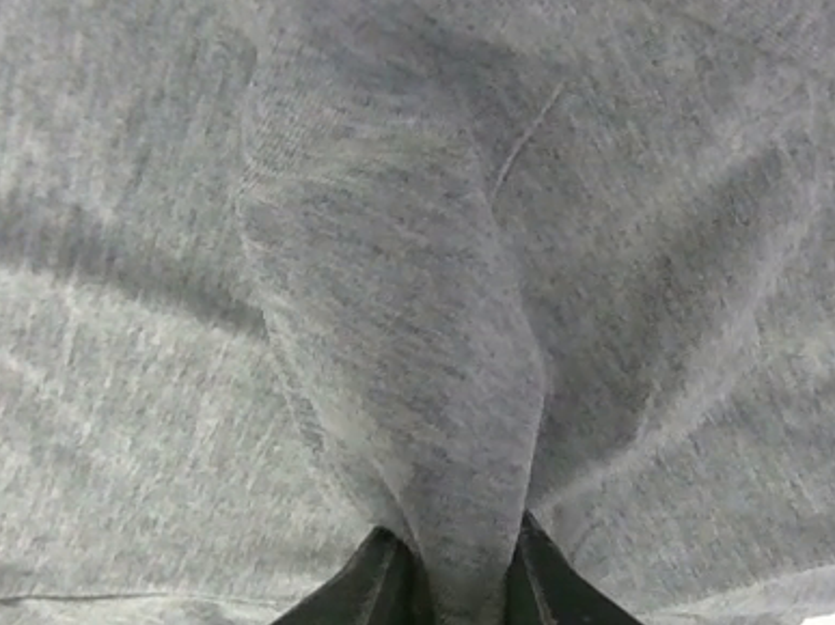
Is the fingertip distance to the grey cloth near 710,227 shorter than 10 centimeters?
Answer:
Yes.
